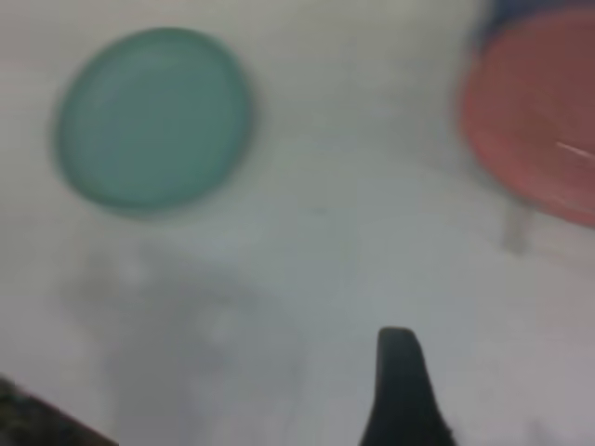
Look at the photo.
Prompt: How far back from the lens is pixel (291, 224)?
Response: 49.2 centimetres.

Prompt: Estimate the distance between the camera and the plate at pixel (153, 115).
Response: 56.3 centimetres.

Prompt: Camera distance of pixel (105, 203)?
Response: 53.2 centimetres.

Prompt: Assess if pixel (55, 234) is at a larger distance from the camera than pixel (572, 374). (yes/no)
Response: Yes.

